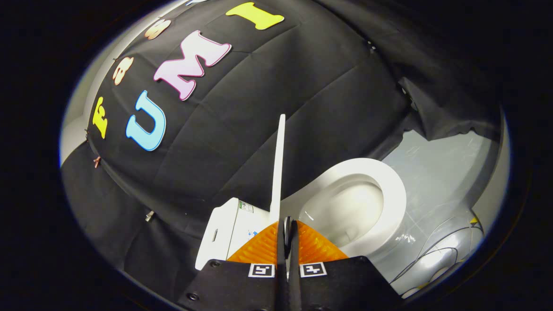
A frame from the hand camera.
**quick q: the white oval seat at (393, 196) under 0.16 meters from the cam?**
No.

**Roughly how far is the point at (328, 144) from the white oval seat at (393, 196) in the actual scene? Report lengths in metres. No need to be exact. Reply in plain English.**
It's about 0.50 meters.

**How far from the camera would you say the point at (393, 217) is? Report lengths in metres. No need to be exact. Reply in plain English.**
Depth: 0.24 meters.

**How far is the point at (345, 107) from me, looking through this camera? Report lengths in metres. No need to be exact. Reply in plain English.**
0.67 meters from the camera.

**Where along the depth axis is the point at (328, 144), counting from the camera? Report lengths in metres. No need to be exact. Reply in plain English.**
0.75 meters.

